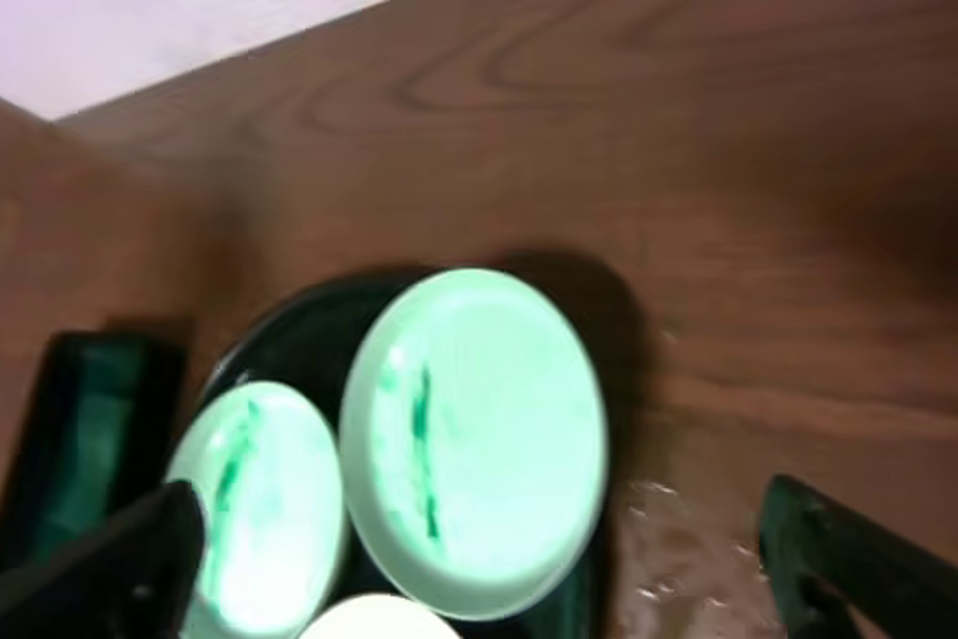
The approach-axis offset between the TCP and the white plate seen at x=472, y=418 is 21.1 cm.
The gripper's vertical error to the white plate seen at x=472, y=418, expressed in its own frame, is 12.3 cm down.
